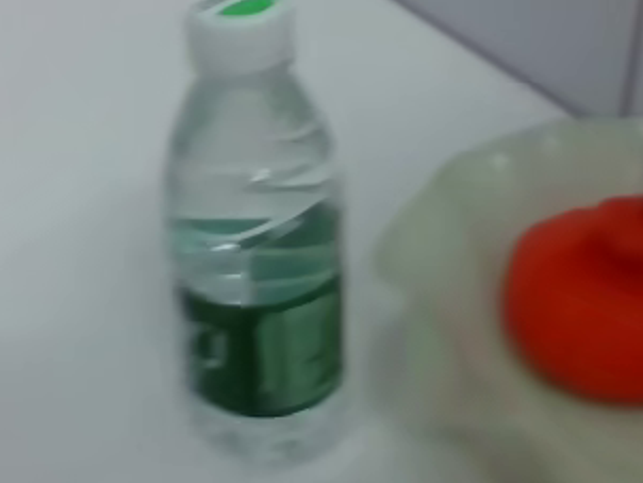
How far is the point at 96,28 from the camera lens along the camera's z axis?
2.367ft

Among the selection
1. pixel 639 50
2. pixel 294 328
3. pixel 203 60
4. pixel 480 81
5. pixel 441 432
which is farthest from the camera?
pixel 480 81

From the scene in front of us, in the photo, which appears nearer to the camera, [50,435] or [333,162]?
[333,162]

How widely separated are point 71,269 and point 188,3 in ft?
0.80

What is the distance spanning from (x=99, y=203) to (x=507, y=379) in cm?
21.3

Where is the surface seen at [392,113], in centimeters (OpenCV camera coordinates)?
(3.6, -6.4, 65.1)

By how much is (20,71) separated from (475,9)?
0.801ft

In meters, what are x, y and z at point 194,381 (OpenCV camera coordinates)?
(-0.045, 0.050, 0.451)

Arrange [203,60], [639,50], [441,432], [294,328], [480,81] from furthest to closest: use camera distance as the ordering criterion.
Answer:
1. [480,81]
2. [639,50]
3. [441,432]
4. [294,328]
5. [203,60]

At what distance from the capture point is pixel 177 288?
430mm

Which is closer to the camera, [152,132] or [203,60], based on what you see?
[203,60]

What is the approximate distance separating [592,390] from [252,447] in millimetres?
126

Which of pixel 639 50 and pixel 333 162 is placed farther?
pixel 639 50

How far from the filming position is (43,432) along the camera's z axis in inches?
18.92

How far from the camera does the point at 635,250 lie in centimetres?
45.8

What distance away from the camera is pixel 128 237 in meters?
0.57

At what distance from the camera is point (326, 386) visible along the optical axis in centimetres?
44.9

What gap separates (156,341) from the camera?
1.707ft

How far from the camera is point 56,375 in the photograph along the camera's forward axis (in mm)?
505

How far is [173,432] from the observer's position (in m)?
0.48

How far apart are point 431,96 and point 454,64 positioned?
34 mm

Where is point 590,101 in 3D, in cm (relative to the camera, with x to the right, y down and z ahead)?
(13.0, -6.8, 63.2)

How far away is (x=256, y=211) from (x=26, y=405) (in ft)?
0.50
